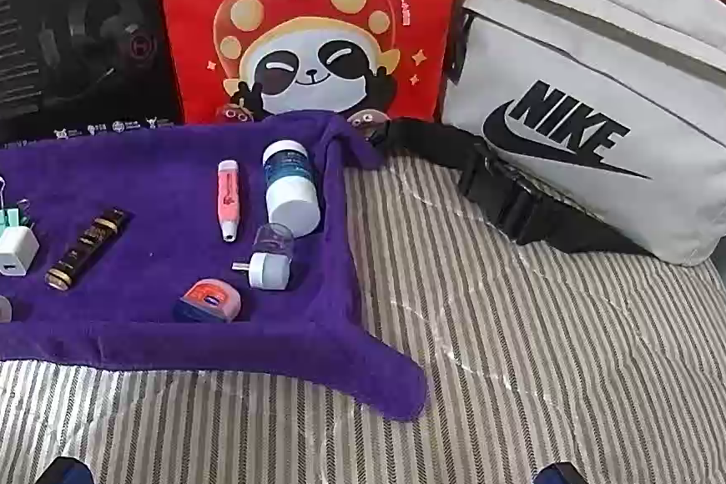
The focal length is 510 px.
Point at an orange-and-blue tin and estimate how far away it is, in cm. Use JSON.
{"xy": [209, 300], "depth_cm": 30.4}
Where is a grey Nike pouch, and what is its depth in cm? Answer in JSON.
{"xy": [622, 117], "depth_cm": 30.3}
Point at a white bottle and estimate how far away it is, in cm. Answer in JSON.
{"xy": [292, 188], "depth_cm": 34.2}
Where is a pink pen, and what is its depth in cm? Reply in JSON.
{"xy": [227, 200], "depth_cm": 37.1}
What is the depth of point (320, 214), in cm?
34.9
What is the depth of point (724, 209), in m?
0.286
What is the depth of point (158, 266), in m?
0.349
